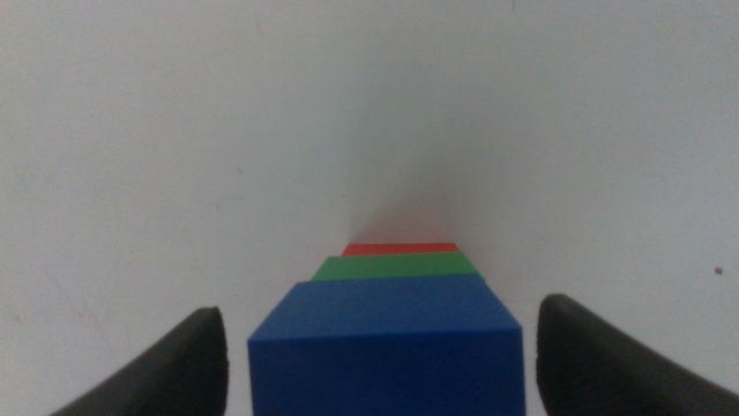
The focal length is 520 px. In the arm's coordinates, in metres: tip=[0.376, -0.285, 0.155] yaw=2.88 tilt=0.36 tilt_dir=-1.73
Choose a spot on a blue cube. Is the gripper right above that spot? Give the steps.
Blue cube: pixel (387, 346)
Spot straight below the gripper: (391, 335)
Offset right in the image ≈ -0.001 m
Offset up in the image ≈ -0.002 m
Image right, in the arm's axes = (cos(yaw), sin(yaw)) = (cos(2.88), sin(2.88)) = (-0.966, 0.259)
Image up, in the arm's axes = (-sin(yaw), cos(yaw)) = (-0.259, -0.966)
Move = offset right * image right + offset up * image up = -0.001 * (-0.966, 0.259) + (-0.002) * (-0.259, -0.966) = (0.001, 0.002) m
Goal = tip + move = (0.376, -0.285) + (0.001, 0.002) = (0.377, -0.283) m
Distance to move = sqrt(0.001^2 + 0.002^2) = 0.002 m
Lined up (within 0.02 m)? 0.002 < 0.02, so yes
